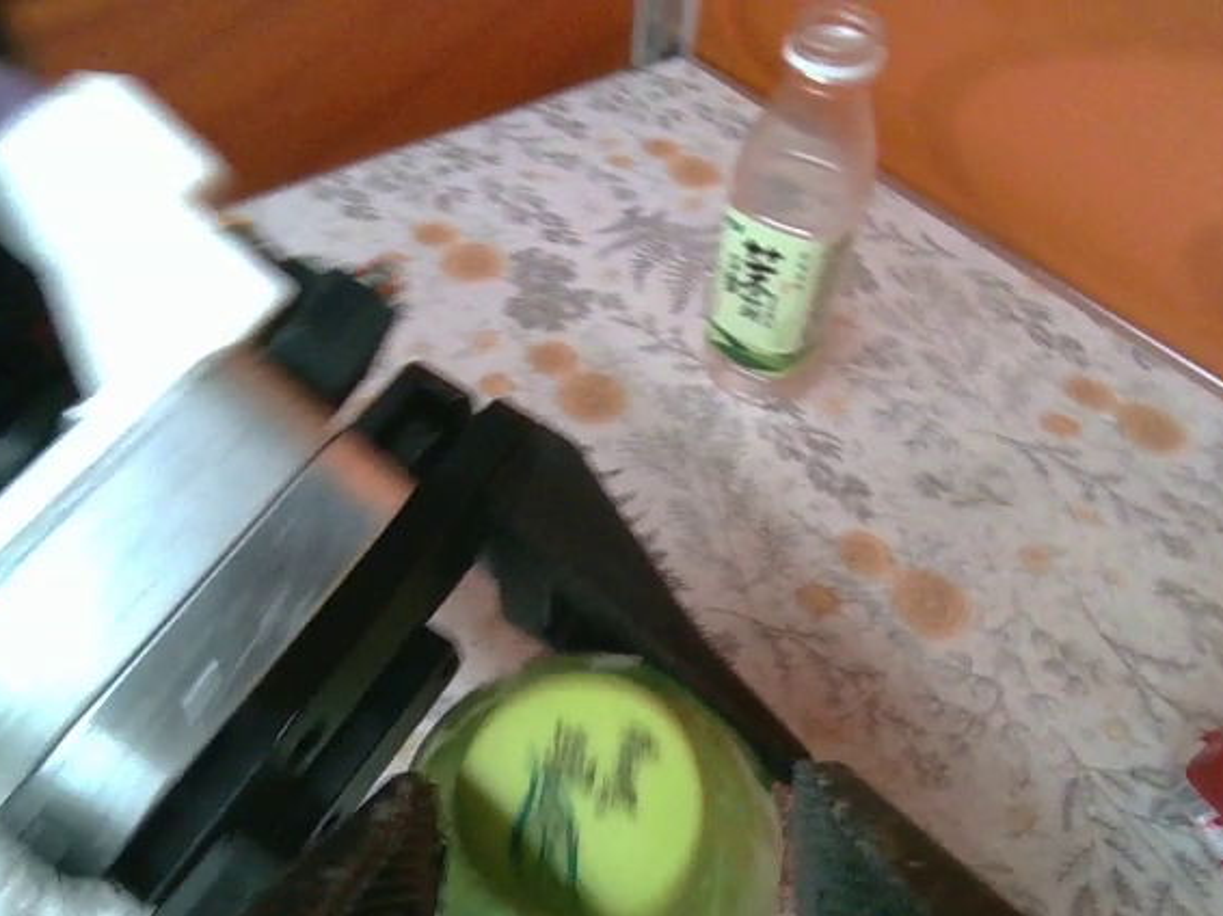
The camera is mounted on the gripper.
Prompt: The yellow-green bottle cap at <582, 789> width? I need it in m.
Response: 0.028 meters

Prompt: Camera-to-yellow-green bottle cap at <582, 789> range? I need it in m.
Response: 0.093 meters

